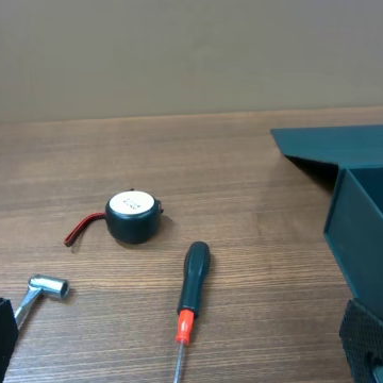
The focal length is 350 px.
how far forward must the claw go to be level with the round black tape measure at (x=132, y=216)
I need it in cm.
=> 21.4 cm.
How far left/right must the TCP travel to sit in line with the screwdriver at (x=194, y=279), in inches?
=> Right: 0.4 in.
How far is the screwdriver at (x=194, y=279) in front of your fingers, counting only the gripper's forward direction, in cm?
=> 15.9 cm.
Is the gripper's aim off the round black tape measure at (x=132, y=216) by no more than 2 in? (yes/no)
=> No.
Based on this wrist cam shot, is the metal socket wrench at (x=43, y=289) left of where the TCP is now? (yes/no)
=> Yes.
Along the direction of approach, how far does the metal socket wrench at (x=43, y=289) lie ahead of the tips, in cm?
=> 15.8 cm.
